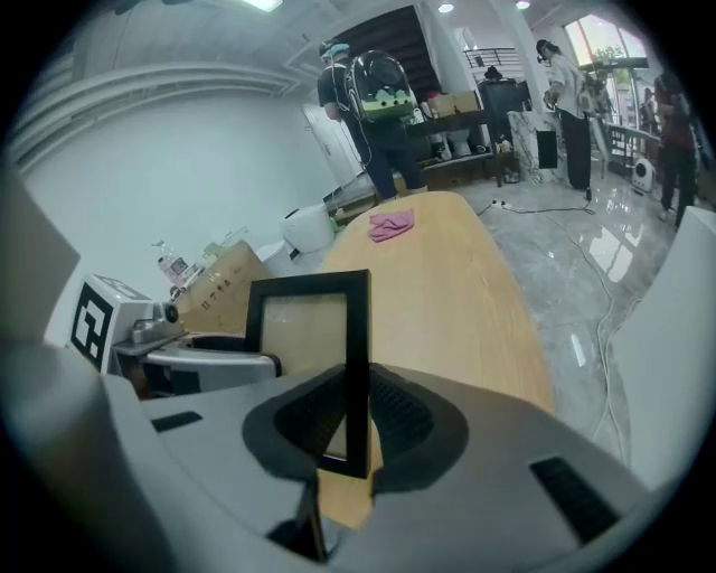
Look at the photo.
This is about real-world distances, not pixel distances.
How far would I have to move to get from point (309, 344) to point (422, 307) in a straight line?
Answer:
About 211 millimetres
How far would I have to move to get from point (376, 280) to point (354, 259) in a straight line?
Answer:
About 141 millimetres
How far would I have to move to get from point (398, 135) to point (272, 229) in a straight line?
Answer:
About 1637 millimetres
How do point (309, 344) and point (422, 307) compare, which is closer to the camera?
Answer:
Point (309, 344)
Depth of point (354, 259) from the viewer?
Answer:
About 487 millimetres
If I'm looking through this camera, how far away is point (272, 229)?
Answer:
About 1842 millimetres
distance camera point (376, 280)
Answer:
About 373 millimetres
